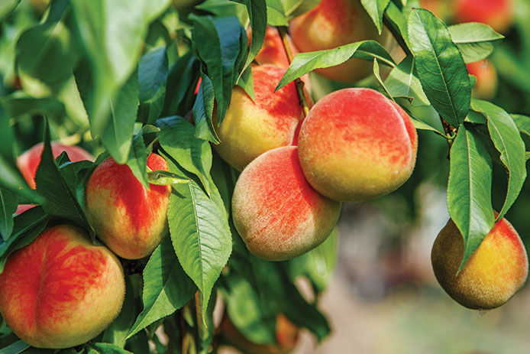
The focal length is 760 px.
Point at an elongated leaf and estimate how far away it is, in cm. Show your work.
Location: (199, 234)
Endpoints: (170, 160), (205, 309)
Apparent size = sqrt((205 - 170)^2 + (309 - 160)^2) = 153 px
Actual size ≈ 9.3 cm
Depth = focal length * actual size / apparent size = 760 * 9.3 / 153 = 46.2 cm
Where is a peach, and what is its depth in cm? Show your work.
Location: (357, 144)
Endpoints: (298, 149), (415, 141)
Apparent size = sqrt((415 - 298)^2 + (149 - 141)^2) = 117 px
Actual size ≈ 7.2 cm
Depth = focal length * actual size / apparent size = 760 * 7.2 / 117 = 46.8 cm
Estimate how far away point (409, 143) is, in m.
0.46
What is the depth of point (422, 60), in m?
0.47
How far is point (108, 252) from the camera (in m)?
0.48
